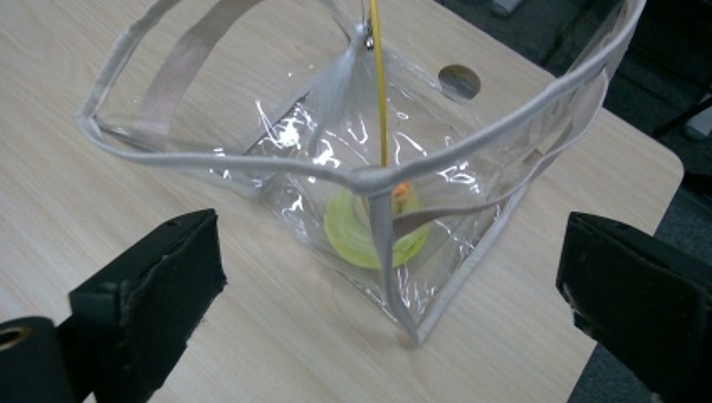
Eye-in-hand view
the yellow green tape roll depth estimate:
0.33m.
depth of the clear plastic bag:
0.39m.
